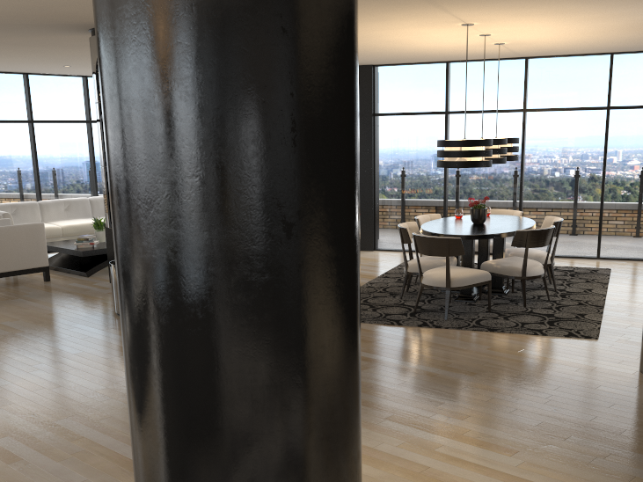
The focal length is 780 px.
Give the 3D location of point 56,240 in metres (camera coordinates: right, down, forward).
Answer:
(-3.92, 0.00, 11.65)

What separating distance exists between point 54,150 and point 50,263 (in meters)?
2.45

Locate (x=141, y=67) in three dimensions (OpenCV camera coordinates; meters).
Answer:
(-0.57, -0.54, 2.55)

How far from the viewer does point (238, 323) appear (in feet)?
8.55

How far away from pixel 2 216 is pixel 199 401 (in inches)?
369

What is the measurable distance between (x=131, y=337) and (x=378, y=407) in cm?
259

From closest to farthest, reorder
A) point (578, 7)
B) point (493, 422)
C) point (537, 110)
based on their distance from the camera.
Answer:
point (493, 422)
point (578, 7)
point (537, 110)

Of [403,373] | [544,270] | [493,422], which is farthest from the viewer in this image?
[544,270]

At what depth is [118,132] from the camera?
264cm

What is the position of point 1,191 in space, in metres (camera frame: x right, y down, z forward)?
(-4.84, -0.73, 12.00)

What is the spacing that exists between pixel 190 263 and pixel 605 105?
9.30m

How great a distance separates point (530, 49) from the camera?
10015 mm

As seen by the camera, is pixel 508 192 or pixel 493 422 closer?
pixel 493 422

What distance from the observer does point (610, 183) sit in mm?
10733

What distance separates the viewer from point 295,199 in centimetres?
260

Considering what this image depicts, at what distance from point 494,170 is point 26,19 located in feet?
22.0

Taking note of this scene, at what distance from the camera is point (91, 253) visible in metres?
10.2

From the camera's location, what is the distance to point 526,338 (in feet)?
21.9

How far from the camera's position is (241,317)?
260 centimetres

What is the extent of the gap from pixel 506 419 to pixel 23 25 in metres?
5.46

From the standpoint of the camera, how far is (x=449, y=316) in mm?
7507

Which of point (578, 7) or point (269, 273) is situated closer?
point (269, 273)
